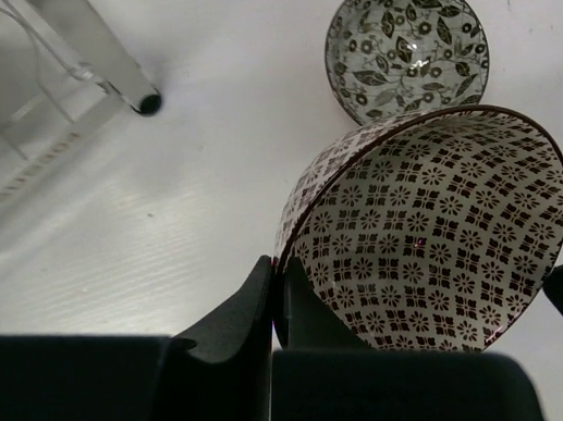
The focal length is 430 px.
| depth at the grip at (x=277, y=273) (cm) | 12.9 |
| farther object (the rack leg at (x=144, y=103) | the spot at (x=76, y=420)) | rack leg at (x=144, y=103) |
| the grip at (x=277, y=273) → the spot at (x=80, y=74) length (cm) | 27.7 |
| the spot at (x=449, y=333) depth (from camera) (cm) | 18.2 |
